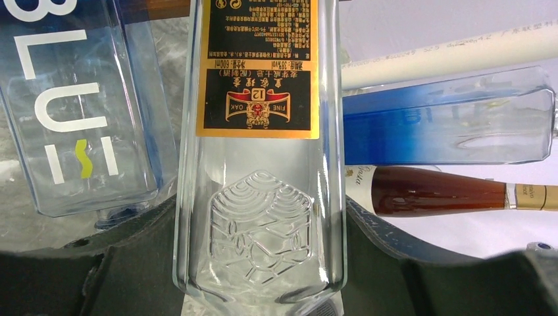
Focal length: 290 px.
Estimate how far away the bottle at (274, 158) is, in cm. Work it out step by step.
Actual size ≈ 6.0 cm
Edges: (180, 158), (341, 158)
Size in pixels = 341 − 180 = 161 px
Distance = focal length × actual size / size in pixels = 290 × 6.0 / 161 = 10.8 cm
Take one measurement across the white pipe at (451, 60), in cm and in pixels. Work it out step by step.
Actual size ≈ 2.4 cm
Edges: (447, 43), (454, 73)
Size in pixels = √((454 − 447)² + (73 − 43)²) = 31 px
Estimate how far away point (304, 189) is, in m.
0.104
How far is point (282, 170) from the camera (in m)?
0.104
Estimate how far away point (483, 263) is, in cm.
4.0
